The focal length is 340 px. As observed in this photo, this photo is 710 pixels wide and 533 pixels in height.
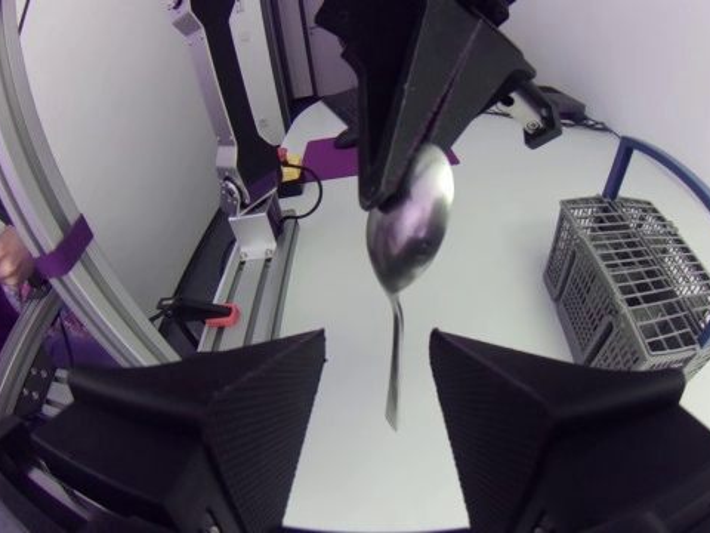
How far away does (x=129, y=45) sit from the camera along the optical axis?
3.789 feet

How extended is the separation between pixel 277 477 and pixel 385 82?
13.3 cm

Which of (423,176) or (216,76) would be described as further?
(216,76)

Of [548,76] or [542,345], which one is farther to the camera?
[548,76]

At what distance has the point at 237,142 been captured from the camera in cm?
36.7

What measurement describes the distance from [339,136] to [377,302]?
0.530 m

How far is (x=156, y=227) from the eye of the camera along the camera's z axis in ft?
5.174

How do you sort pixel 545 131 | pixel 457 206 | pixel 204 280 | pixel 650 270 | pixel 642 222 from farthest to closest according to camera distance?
pixel 204 280
pixel 457 206
pixel 642 222
pixel 650 270
pixel 545 131

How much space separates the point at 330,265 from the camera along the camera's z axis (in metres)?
0.484

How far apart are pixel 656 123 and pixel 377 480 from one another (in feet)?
3.222

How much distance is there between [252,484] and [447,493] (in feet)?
0.805

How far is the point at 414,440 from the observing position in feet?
0.926

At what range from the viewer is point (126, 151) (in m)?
1.309

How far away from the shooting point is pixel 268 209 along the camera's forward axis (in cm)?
44.4

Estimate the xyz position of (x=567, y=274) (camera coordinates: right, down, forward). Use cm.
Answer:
(23.7, 1.2, 32.5)

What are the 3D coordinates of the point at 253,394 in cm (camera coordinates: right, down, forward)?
(-2.4, 3.0, 7.3)

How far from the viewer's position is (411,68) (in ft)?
0.272
